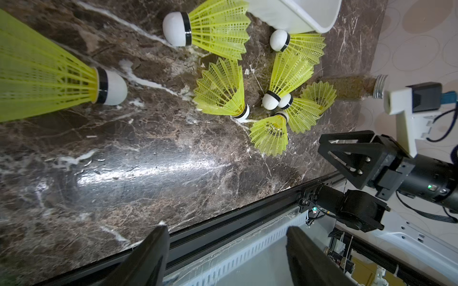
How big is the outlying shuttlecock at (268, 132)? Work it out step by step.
Physical size ≈ 6.1 cm
Opposite edges: (268, 155), (269, 117)
Size in the image = √((269 − 268)² + (155 − 117)²) = 38 px
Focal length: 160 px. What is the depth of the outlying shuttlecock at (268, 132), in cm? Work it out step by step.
Distance from the camera = focal length × physical size / size in the image = 160 × 6.1 / 38 = 25.7 cm
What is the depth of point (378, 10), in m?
0.506
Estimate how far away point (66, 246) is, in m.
0.153
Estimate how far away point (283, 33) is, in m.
0.237
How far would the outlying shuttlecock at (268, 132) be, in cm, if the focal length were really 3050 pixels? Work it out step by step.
Distance from the camera = focal length × physical size / size in the image = 3050 × 6.1 / 38 = 489.6 cm
